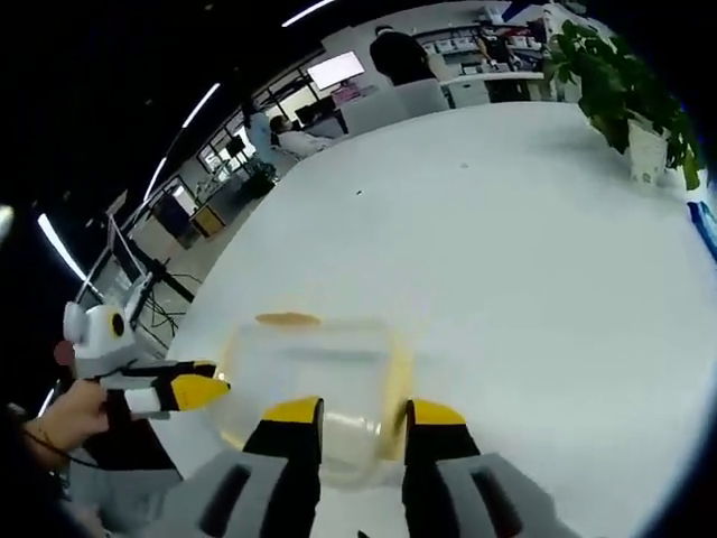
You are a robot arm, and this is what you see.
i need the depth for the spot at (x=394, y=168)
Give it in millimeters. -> 458
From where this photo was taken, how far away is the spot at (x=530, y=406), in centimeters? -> 11.9
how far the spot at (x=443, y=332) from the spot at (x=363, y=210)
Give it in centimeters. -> 27.0
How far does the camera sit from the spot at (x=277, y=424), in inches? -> 3.1
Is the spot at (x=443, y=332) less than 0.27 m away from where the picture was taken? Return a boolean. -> true
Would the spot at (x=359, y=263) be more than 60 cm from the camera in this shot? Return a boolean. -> false
